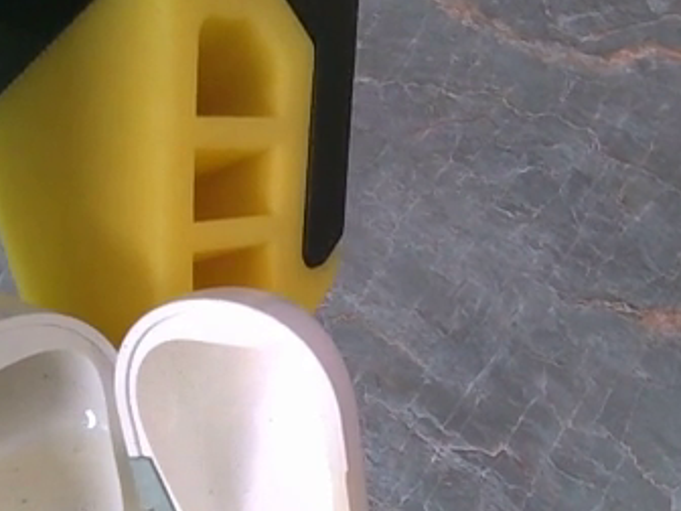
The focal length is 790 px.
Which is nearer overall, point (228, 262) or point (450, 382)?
point (228, 262)

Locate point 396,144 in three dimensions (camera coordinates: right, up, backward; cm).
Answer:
(2.3, 4.5, -33.5)

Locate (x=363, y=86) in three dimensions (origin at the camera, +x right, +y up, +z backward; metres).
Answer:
(0.010, 0.073, -0.352)

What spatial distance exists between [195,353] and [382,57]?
0.299 m

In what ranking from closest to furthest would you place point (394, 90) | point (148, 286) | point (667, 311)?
1. point (148, 286)
2. point (667, 311)
3. point (394, 90)

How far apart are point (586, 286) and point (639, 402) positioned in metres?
0.046

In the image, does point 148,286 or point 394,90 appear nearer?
point 148,286

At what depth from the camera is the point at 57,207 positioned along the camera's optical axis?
0.332ft

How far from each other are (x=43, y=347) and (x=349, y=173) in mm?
264

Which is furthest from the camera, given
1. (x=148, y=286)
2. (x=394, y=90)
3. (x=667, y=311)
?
(x=394, y=90)

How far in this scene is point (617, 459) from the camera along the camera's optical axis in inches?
10.19

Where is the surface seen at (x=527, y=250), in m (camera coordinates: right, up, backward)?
(0.071, 0.002, -0.299)

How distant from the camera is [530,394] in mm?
276

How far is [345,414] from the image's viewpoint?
0.231ft

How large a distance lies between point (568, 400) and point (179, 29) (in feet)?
0.742

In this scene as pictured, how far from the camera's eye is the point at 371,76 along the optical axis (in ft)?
1.158

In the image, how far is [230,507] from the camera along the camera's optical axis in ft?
0.258

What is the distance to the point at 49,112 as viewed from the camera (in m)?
0.100

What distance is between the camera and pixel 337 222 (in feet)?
0.323

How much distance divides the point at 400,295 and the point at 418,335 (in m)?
0.018

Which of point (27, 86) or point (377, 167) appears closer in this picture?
point (27, 86)

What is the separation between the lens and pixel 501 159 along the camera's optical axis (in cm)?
31.8
